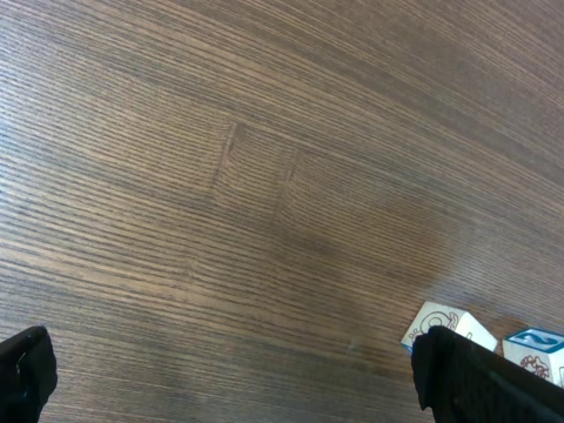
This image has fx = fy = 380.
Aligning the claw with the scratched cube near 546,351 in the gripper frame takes 18.1 centimetres right and 10.0 centimetres down.
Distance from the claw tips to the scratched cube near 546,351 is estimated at 22.7 centimetres.
